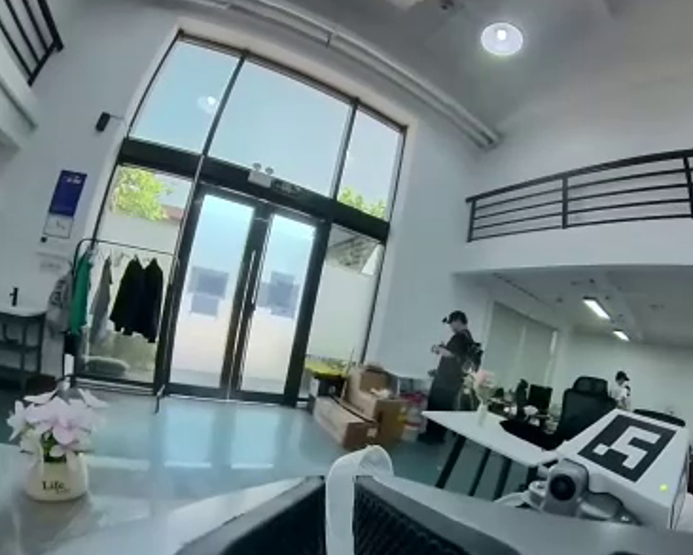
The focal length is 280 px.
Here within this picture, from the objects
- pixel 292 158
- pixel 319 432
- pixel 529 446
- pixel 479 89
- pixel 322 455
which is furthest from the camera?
pixel 479 89

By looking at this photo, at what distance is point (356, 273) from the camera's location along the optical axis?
3.912 metres

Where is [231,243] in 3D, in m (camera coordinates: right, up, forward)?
(-1.289, 0.416, 3.167)

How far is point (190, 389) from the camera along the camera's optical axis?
2.752 meters

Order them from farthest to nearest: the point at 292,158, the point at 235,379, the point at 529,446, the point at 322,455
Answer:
1. the point at 292,158
2. the point at 235,379
3. the point at 322,455
4. the point at 529,446

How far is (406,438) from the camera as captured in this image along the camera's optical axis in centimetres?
292.0

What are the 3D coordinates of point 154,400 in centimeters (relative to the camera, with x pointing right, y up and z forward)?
(-199.5, -119.5, 241.2)

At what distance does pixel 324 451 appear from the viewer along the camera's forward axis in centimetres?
224.0

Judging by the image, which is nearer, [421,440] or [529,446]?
[529,446]

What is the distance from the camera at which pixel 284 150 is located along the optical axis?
3.538m

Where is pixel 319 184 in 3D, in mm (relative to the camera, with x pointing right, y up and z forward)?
(-345, 1204, 3721)

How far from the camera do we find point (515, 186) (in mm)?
3985

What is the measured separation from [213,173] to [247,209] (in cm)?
56.2

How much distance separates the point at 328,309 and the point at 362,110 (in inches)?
116.44

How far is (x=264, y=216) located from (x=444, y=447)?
3.443 m

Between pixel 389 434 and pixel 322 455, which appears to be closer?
pixel 322 455

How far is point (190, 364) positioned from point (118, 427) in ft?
3.681

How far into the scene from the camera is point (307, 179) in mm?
3653

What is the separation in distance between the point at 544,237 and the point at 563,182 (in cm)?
86.6

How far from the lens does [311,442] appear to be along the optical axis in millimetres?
2395

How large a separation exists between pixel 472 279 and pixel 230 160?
385.2 cm

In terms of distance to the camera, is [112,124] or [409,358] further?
[409,358]

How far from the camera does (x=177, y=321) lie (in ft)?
9.148
